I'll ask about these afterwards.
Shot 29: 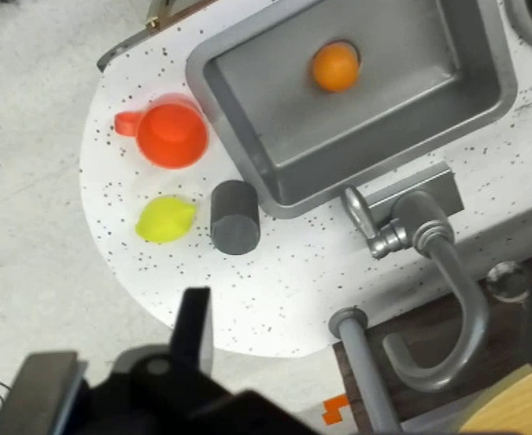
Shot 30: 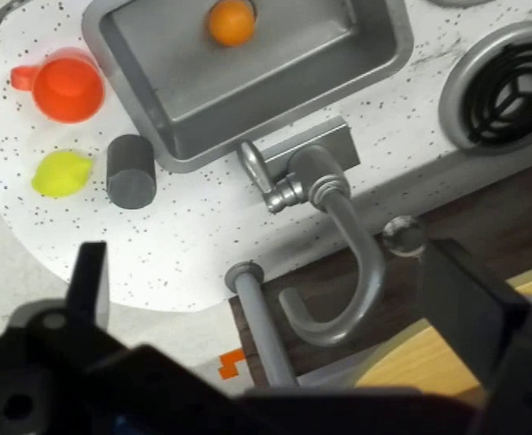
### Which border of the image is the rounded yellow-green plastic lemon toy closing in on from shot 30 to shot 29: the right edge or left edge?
right edge

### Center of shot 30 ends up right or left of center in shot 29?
right

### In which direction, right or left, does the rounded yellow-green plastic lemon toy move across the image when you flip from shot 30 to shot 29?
right

